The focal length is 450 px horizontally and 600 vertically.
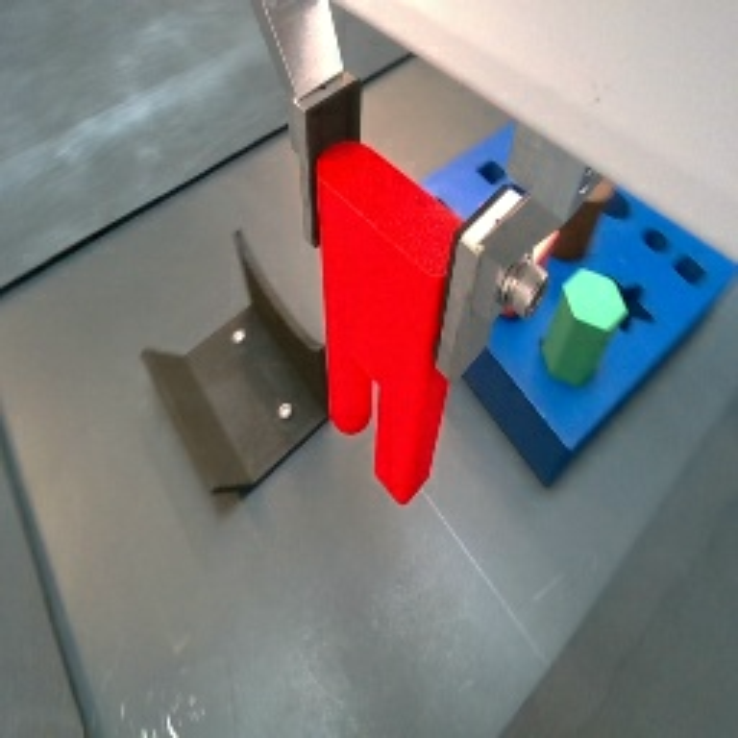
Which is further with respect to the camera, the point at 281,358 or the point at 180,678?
the point at 281,358

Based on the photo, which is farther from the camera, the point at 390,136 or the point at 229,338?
the point at 390,136

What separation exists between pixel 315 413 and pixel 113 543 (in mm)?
169

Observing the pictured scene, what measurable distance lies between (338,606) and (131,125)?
432 millimetres

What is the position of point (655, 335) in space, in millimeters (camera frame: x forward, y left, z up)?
(352, -232, 21)

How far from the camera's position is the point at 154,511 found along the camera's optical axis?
348mm

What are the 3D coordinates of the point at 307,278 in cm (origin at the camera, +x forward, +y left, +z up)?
(45.1, 5.3, 7.0)

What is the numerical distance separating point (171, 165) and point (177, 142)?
0.83 inches

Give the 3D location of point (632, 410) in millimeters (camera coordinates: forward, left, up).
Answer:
(381, -232, -25)

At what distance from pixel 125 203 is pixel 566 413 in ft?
1.51

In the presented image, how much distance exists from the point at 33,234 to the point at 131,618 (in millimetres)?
318

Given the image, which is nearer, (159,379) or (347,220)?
(347,220)

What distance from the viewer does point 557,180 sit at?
0.302 ft

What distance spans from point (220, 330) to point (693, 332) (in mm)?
438

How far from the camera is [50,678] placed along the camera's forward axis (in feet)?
0.93

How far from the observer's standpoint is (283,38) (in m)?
0.12

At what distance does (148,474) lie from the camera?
1.188ft

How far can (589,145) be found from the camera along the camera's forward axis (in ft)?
0.22

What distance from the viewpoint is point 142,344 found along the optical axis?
1.372 ft

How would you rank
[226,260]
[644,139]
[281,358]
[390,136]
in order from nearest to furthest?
[644,139]
[281,358]
[226,260]
[390,136]

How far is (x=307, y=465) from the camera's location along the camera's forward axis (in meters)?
0.36

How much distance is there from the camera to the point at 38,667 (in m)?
0.28

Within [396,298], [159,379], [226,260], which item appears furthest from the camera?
[226,260]
